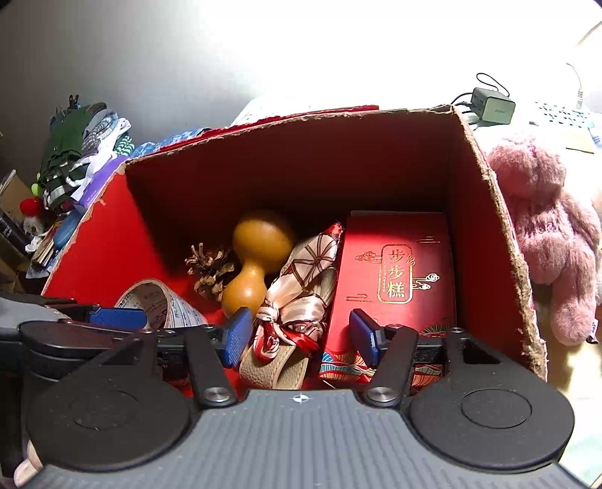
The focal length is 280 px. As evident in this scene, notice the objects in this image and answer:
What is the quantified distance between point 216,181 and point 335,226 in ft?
0.360

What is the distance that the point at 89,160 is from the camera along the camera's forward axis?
499 millimetres

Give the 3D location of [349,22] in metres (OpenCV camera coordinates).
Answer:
(0.090, -0.435, 0.417)

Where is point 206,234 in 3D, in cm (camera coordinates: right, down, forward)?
(-10.5, -1.2, 29.4)

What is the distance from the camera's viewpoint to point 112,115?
1.827ft

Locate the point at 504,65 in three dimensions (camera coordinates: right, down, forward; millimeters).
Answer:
(430, -383, 389)

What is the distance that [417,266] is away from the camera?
0.586 ft

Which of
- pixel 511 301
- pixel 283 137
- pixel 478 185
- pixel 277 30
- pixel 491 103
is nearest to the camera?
pixel 511 301

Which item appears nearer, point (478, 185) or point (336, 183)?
point (478, 185)

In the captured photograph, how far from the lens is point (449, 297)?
159 mm

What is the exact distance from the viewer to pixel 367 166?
0.635 feet

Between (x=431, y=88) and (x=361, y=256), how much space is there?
42.4cm

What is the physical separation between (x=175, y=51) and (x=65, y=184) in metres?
0.419

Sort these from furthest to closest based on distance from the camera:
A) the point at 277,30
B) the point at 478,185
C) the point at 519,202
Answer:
the point at 277,30 → the point at 519,202 → the point at 478,185

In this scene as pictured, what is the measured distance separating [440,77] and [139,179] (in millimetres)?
557

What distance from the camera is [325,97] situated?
19.08 inches

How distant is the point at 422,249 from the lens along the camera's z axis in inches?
7.29

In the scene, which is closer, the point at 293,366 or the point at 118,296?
the point at 293,366

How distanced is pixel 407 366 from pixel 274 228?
17.2cm

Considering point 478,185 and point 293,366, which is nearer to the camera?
point 478,185

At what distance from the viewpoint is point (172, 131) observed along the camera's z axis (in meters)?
0.698

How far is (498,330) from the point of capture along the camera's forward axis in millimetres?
87
